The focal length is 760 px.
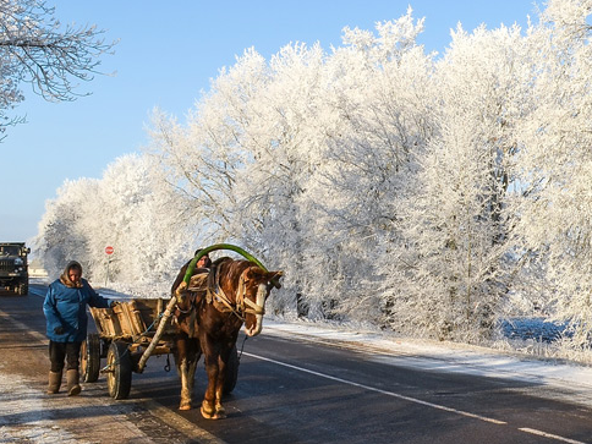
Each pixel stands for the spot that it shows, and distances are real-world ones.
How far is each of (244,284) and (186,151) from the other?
33370 mm

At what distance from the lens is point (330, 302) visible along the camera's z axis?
38.1m

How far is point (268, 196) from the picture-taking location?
3956 cm

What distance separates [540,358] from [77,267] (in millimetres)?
10887

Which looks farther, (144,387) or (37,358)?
(37,358)

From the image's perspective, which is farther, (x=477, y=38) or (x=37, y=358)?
(x=477, y=38)

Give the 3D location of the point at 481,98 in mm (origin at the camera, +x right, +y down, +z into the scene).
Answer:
(6926, -4622, 27496)

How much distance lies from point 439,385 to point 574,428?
407 centimetres

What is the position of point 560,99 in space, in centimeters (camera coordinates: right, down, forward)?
(702, -323, 1919)

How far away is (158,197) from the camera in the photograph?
142 feet

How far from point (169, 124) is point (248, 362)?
29283 mm

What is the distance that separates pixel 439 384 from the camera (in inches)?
516

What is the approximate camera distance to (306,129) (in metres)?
38.5

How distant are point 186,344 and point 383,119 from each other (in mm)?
22867

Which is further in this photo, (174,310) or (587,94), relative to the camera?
(587,94)

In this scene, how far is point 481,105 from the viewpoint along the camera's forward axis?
2744 centimetres

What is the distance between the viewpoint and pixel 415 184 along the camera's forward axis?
92.2 ft

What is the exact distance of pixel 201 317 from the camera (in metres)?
10.6

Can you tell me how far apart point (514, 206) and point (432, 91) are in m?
9.30

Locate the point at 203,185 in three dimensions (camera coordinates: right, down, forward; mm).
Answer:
(-4968, -2087, 42944)

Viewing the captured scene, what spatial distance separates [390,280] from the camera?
28410mm

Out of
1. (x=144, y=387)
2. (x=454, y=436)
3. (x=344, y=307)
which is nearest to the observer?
(x=454, y=436)

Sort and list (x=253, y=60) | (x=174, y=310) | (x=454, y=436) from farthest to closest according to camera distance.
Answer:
1. (x=253, y=60)
2. (x=174, y=310)
3. (x=454, y=436)
